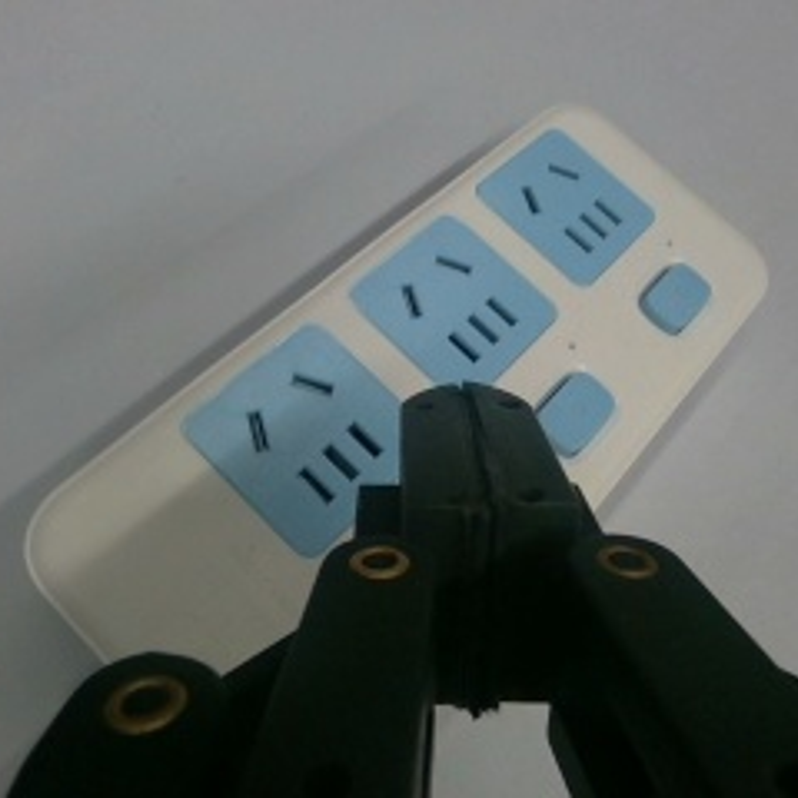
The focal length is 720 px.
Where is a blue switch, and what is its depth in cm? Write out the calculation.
Pixel: (576, 413)
Endpoints: (552, 391), (595, 433)
Size in the image = √((595 - 552)² + (433 - 391)²) = 60 px
True size ≈ 1.2 cm
Depth = focal length · true size / size in the image = 720 · 1.2 / 60 = 14.4 cm
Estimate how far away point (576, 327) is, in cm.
15.4
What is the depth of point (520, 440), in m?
0.091
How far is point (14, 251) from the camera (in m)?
0.166
